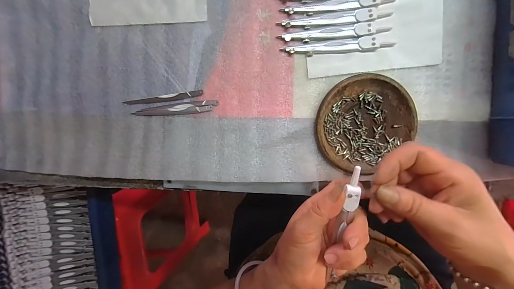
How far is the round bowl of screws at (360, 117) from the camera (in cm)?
27.6
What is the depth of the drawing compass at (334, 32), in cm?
27.4
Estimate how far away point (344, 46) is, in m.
0.272
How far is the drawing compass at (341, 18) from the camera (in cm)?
27.2
